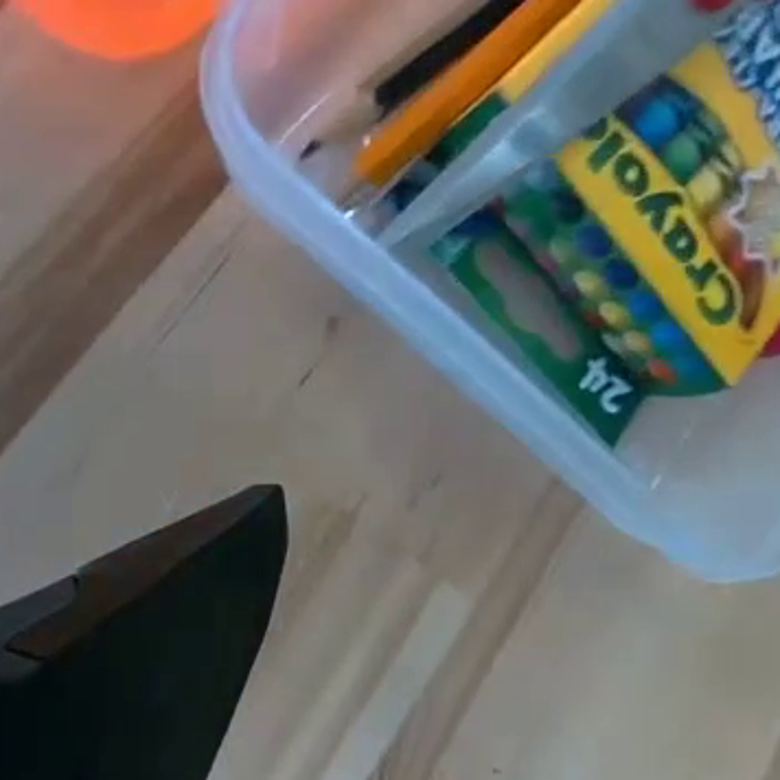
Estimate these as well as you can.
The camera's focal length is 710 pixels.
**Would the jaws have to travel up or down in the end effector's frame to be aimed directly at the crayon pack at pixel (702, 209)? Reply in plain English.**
In the tool frame, pointing straight at the crayon pack at pixel (702, 209) requires the gripper to move up.

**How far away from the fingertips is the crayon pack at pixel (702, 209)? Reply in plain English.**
The separation between the fingertips and the crayon pack at pixel (702, 209) measures 6.7 cm.

